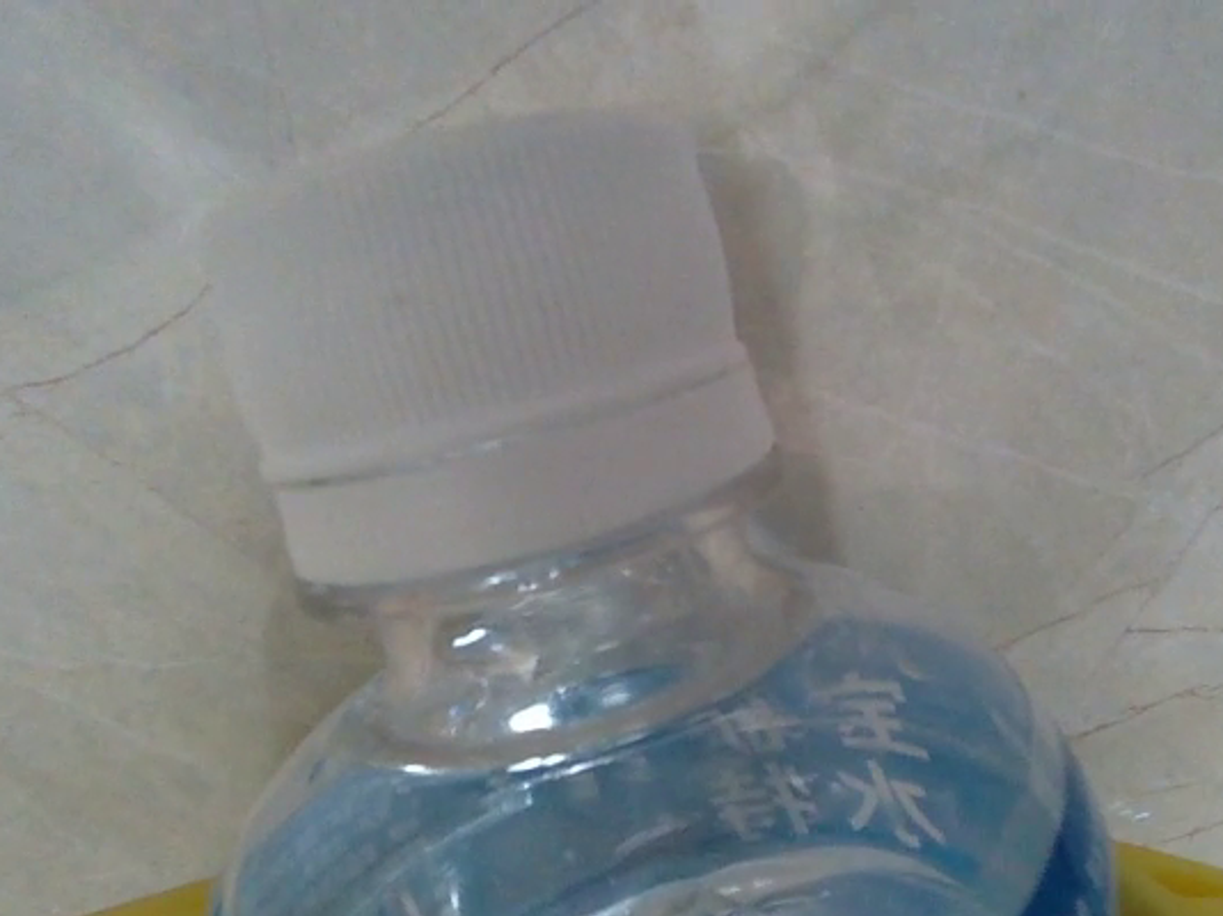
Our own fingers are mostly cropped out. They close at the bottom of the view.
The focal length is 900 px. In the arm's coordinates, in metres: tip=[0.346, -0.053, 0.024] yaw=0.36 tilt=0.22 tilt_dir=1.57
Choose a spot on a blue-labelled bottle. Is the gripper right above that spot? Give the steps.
Blue-labelled bottle: pixel (663, 871)
Where the gripper would land: (702, 828)
Gap right in the image ≈ -0.005 m
Gap up in the image ≈ 0.017 m, after correcting for the viewing angle (in raw pixels, the point is below the landing spot)
Image right, in the arm's axes = (cos(yaw), sin(yaw)) = (cos(0.36), sin(0.36)) = (0.936, 0.352)
Image up, in the arm's axes = (-sin(yaw), cos(yaw)) = (-0.352, 0.936)
Move = gap right × image right + gap up × image up = -0.005 × (0.936, 0.352) + 0.017 × (-0.352, 0.936) = (-0.011, 0.014) m
Target = tip + move = (0.346, -0.053) + (-0.011, 0.014) = (0.335, -0.039) m
Length of the move = √((-0.011)² + 0.014²) = 0.018 m
Lined up (within 0.02 m)? 0.018 < 0.02, so yes
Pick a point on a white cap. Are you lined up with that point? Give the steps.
White cap: pixel (491, 344)
Where the gripper would land: (702, 828)
Gap right in the image ≈ -0.018 m
Gap up in the image ≈ 0.055 m
Image right, in the arm's axes = (cos(yaw), sin(yaw)) = (cos(0.36), sin(0.36)) = (0.936, 0.352)
Image up, in the arm's axes = (-sin(yaw), cos(yaw)) = (-0.352, 0.936)
Move = gap right × image right + gap up × image up = -0.018 × (0.936, 0.352) + 0.055 × (-0.352, 0.936) = (-0.036, 0.045) m
Target = tip + move = (0.346, -0.053) + (-0.036, 0.045) = (0.310, -0.008) m
Length of the move = √((-0.036)² + 0.045²) = 0.058 m
Lined up (within 0.02 m)? 0.058 ≥ 0.02, so no
